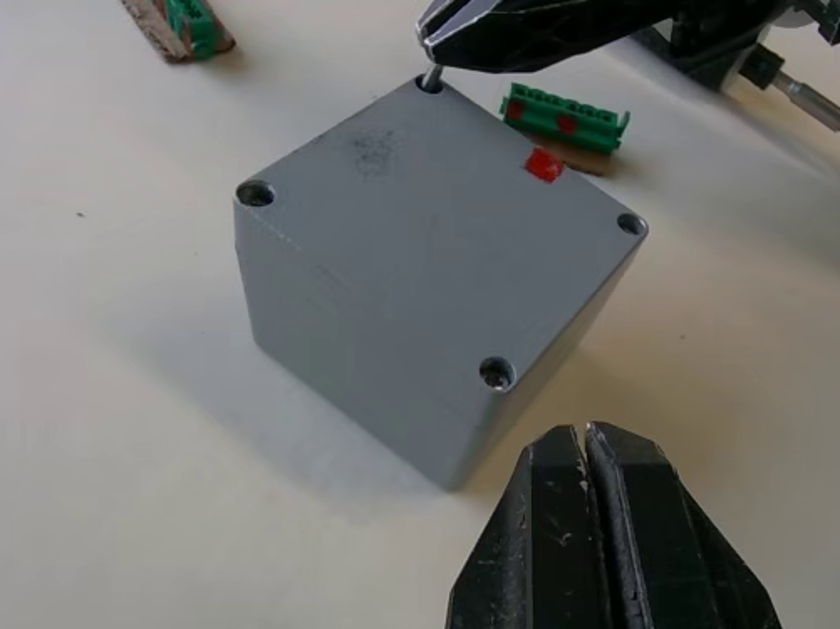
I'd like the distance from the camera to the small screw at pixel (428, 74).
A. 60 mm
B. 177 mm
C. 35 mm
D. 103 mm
B
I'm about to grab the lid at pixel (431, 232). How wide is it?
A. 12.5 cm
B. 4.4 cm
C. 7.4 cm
C
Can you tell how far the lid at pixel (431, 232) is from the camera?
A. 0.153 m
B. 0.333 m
A
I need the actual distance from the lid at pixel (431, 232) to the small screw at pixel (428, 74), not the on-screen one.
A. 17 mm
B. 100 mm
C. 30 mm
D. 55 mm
D
